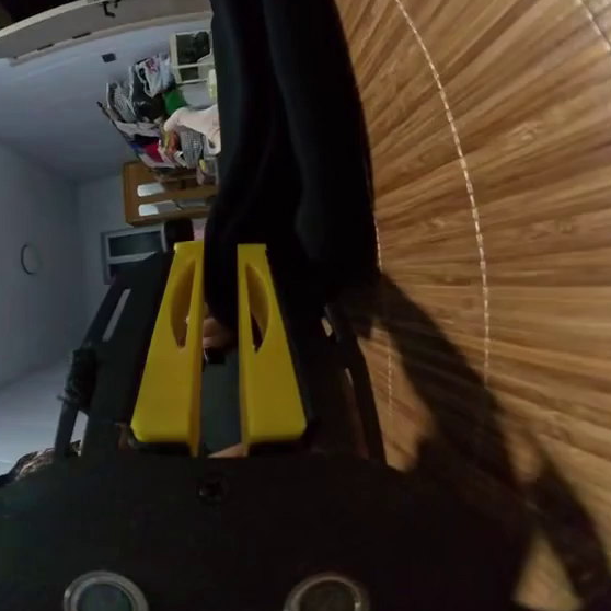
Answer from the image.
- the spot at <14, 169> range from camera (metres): 2.6
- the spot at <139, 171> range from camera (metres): 4.2
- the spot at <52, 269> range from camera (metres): 3.7
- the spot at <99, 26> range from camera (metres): 1.3
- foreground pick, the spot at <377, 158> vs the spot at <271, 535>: spot at <271, 535>
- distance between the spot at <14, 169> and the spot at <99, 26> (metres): 2.8
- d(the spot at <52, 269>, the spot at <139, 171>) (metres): 2.2
